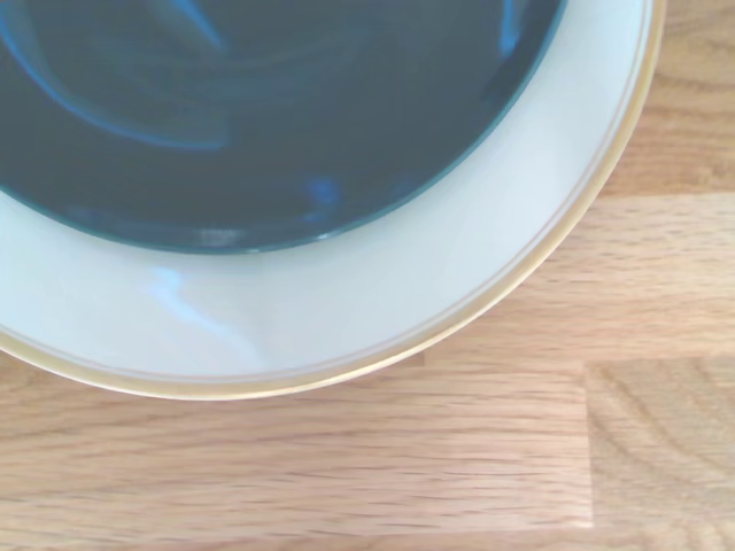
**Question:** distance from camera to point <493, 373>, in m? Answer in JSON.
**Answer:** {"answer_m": 0.213}

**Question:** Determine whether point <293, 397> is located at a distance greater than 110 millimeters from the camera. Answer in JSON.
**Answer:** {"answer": true}

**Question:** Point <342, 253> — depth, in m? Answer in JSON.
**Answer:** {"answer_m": 0.202}

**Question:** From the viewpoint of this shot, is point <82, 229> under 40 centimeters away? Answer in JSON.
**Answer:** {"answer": true}

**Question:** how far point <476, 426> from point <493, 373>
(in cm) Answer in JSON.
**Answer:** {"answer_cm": 1.7}

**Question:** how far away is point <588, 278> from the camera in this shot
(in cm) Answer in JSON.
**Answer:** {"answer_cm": 21.4}

